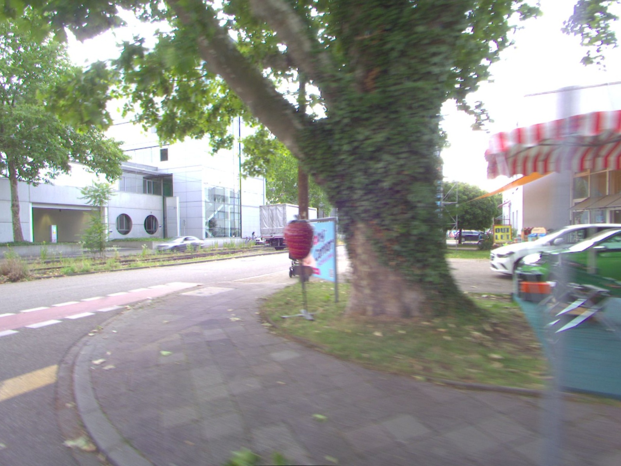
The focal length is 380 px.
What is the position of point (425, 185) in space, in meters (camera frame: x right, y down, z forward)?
(1.26, -0.49, 4.22)

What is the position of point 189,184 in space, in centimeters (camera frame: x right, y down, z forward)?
(-1509, -582, 4722)

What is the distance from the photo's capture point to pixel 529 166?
6887 mm

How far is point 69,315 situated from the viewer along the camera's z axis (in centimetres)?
693

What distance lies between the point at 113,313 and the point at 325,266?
167 inches

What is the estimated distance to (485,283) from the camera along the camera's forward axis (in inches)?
419

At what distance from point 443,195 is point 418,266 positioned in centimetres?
90

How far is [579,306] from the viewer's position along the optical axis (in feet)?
18.1

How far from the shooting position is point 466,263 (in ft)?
57.4

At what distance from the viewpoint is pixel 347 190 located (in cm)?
491

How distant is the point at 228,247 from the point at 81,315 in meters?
29.6

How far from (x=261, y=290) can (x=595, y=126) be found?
23.3ft

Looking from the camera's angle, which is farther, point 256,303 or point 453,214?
point 256,303

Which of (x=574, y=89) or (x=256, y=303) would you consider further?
(x=256, y=303)

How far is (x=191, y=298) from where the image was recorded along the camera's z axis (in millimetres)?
8479

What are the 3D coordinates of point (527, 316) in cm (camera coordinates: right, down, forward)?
(327, 122, 587)

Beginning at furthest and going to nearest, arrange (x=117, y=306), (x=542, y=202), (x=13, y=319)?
(x=542, y=202)
(x=117, y=306)
(x=13, y=319)

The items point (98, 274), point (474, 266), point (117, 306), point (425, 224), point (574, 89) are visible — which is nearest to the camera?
point (574, 89)

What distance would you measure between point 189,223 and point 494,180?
44.3 metres

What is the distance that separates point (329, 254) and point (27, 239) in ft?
123

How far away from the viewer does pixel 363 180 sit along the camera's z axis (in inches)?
181

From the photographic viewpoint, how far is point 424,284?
4.92m

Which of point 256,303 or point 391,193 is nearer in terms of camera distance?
point 391,193
